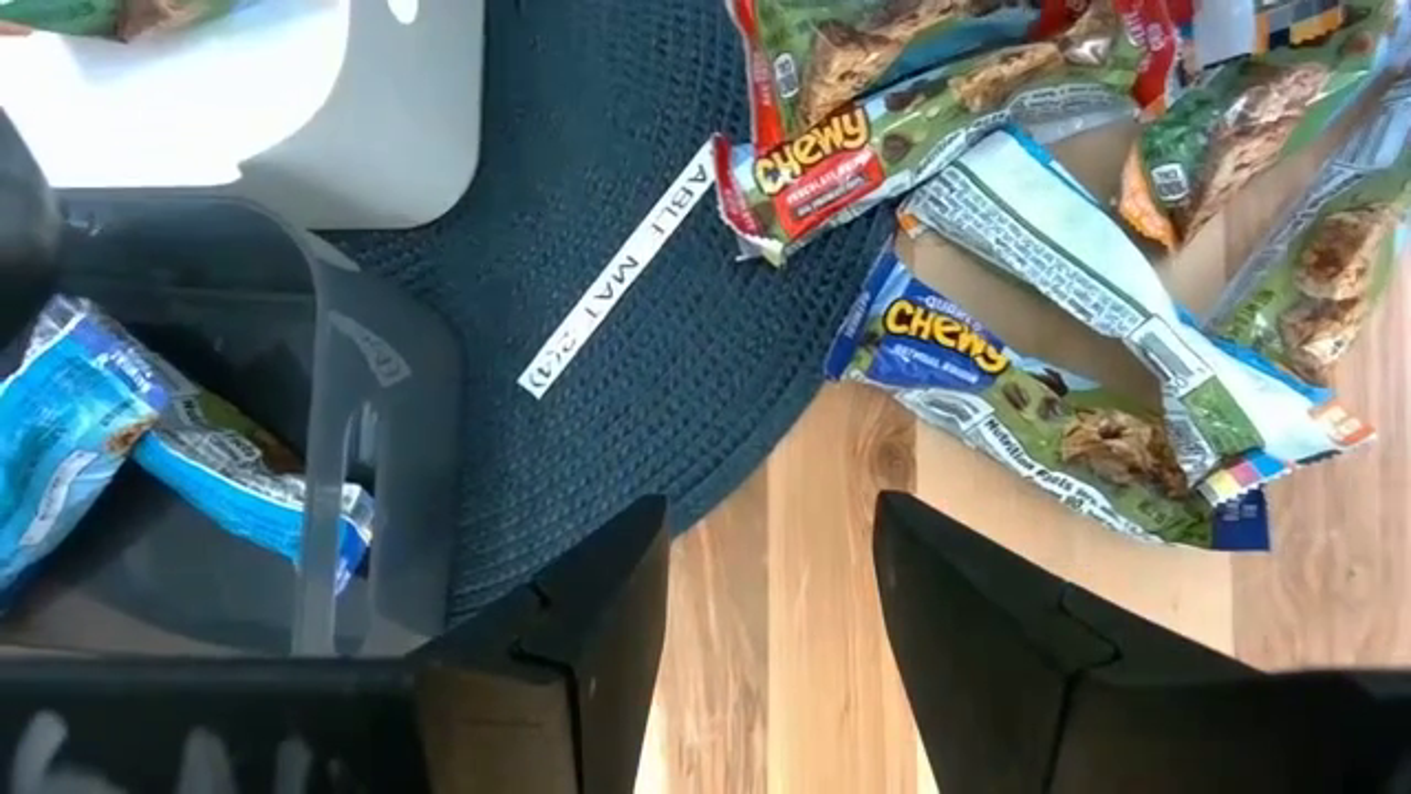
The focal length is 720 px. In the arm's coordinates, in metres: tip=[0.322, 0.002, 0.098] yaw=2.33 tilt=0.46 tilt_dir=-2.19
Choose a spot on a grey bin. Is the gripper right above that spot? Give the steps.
Grey bin: at (139, 594)
Spot straight below the gripper: (780, 503)
Error right in the image ≈ -0.209 m
Error up in the image ≈ -0.030 m
Image right, in the arm's axes = (cos(yaw), sin(yaw)) = (cos(2.33), sin(2.33)) = (-0.688, 0.725)
Image up, in the arm's axes = (-sin(yaw), cos(yaw)) = (-0.725, -0.688)
Move = error right × image right + error up × image up = -0.209 × (-0.688, 0.725) + (-0.030) × (-0.725, -0.688) = (0.166, -0.131) m
Goal = tip + move = (0.322, 0.002) + (0.166, -0.131) = (0.488, -0.129) m
Distance to move = √(0.166² + (-0.131)²) = 0.211 m
Lined up (within 0.02 m)? 0.211 ≥ 0.02, so no
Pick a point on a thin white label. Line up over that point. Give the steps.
Thin white label: at (693, 184)
Spot straight below the gripper: (780, 503)
Error right in the image ≈ -0.024 m
Error up in the image ≈ 0.096 m
Image right, in the arm's axes = (cos(yaw), sin(yaw)) = (cos(2.33), sin(2.33)) = (-0.688, 0.725)
Image up, in the arm's axes = (-sin(yaw), cos(yaw)) = (-0.725, -0.688)
Move = error right × image right + error up × image up = -0.024 × (-0.688, 0.725) + 0.096 × (-0.725, -0.688) = (-0.053, -0.083) m
Goal = tip + move = (0.322, 0.002) + (-0.053, -0.083) = (0.269, -0.081) m
Distance to move = √((-0.053)² + (-0.083)²) = 0.098 m
Lined up to begin with (within 0.02 m)? 0.098 ≥ 0.02, so no
